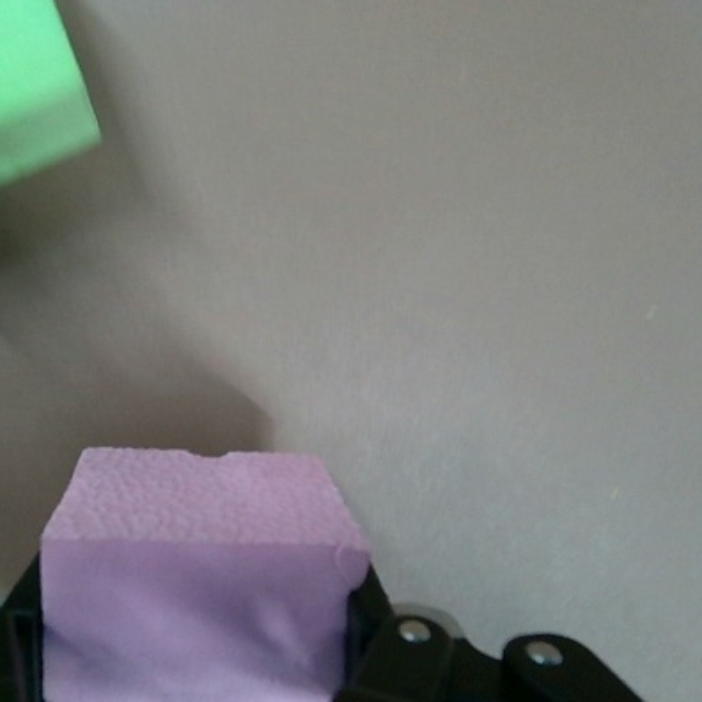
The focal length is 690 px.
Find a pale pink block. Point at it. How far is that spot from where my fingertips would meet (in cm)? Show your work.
Where the fingertips would meet: pixel (207, 586), depth: about 16.4 cm
Pale pink block: pixel (199, 575), depth: about 12.0 cm
Ahead = object depth - fingertip depth = 12.0 - 16.4 = -4.4 cm
Right of the fingertips: about 0.1 cm
Down from the fingertips: about -1.9 cm
Straight-line distance = sqrt(ahead^2 + right^2 + down^2) = sqrt((-4.4)^2 + 0.1^2 + (-1.9)^2) = 4.8 cm
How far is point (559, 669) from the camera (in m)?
0.102
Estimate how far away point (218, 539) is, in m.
0.121
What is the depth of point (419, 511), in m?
0.209
